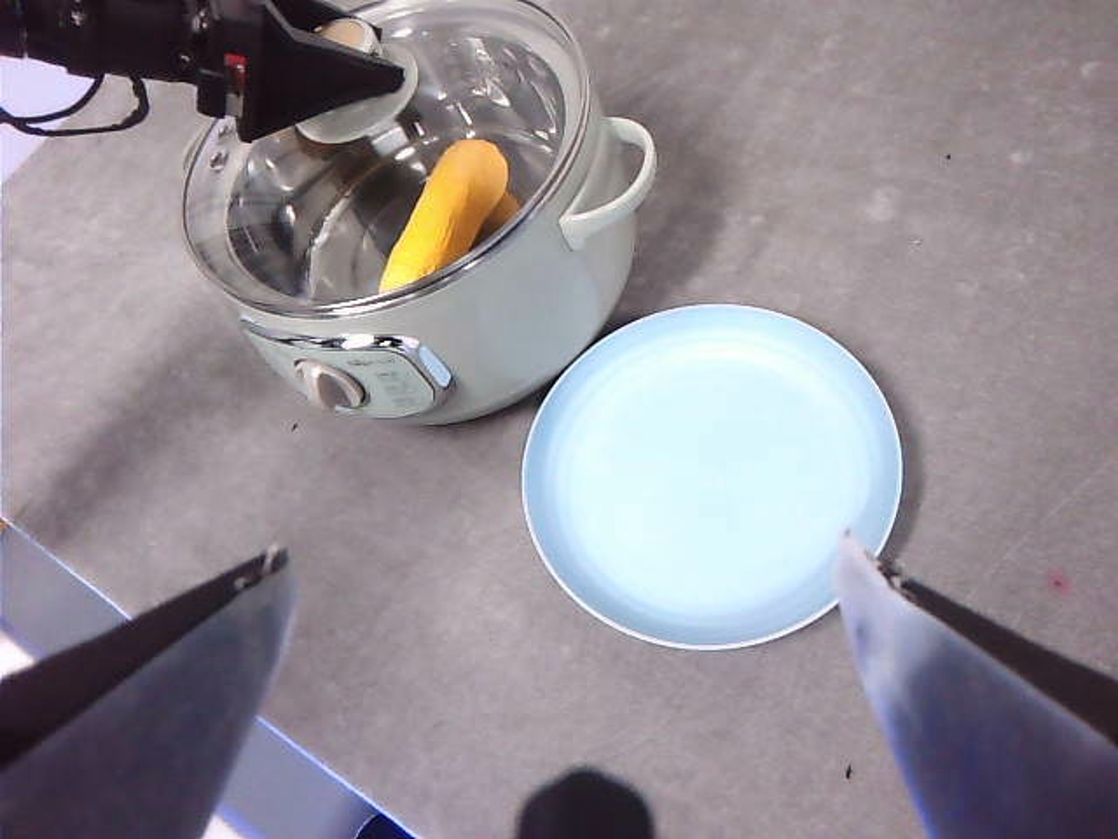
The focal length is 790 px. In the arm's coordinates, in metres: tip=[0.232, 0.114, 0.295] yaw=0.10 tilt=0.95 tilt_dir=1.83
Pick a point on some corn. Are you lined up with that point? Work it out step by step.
Corn: pixel (449, 214)
Spot straight below the gripper: (697, 790)
Offset right in the image ≈ -0.112 m
Offset up in the image ≈ 0.289 m
Image right, in the arm's axes = (cos(yaw), sin(yaw)) = (cos(0.10), sin(0.10)) = (0.995, 0.100)
Image up, in the arm's axes = (-sin(yaw), cos(yaw)) = (-0.100, 0.995)
Move = offset right × image right + offset up × image up = -0.112 × (0.995, 0.100) + 0.289 × (-0.100, 0.995) = (-0.140, 0.276) m
Target = tip + move = (0.232, 0.114) + (-0.140, 0.276) = (0.092, 0.390) m
Length of the move = √((-0.140)² + 0.276²) = 0.309 m
Lined up (within 0.02 m)? 0.309 ≥ 0.02, so no
